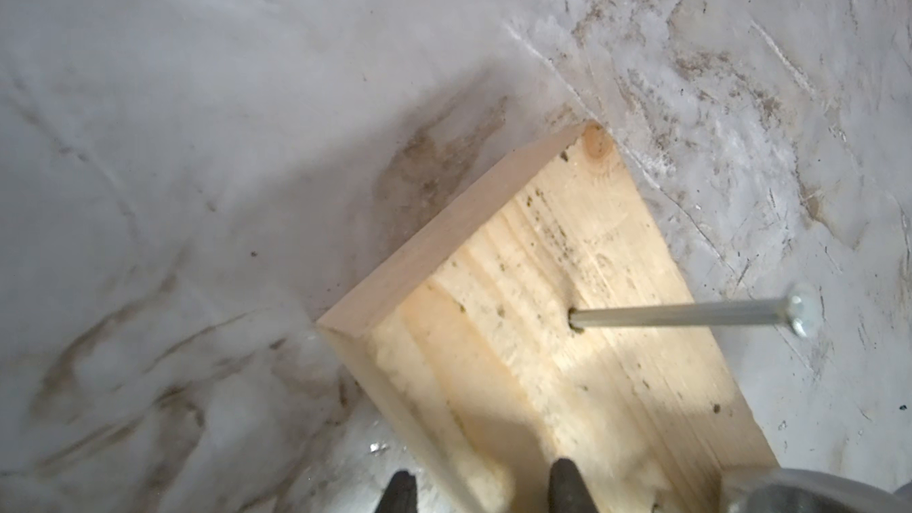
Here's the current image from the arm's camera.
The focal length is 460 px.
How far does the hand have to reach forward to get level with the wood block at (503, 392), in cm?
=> About 0.7 centimeters.
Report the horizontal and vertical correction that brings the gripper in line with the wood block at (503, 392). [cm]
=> Jog 0.7 centimeters right and 2.0 centimeters up.
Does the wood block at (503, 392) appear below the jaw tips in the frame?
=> No.
